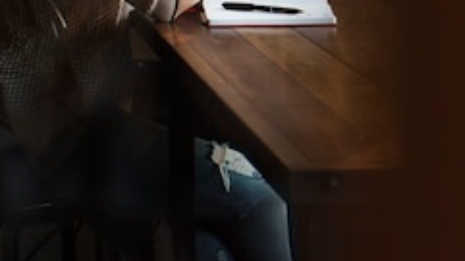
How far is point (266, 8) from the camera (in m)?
3.121
